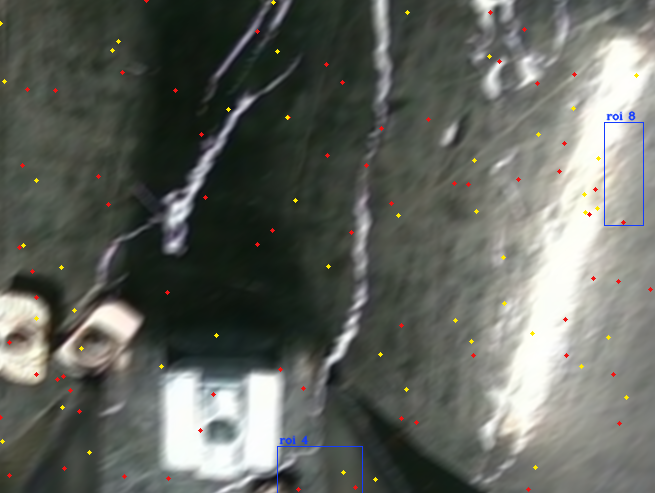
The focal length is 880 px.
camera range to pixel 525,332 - 151 mm
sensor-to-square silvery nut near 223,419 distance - 141 mm
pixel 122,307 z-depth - 137 mm
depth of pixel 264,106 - 130 mm
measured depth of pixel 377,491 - 96 mm
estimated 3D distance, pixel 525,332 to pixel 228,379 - 50 mm
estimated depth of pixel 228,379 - 141 mm
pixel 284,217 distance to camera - 138 mm
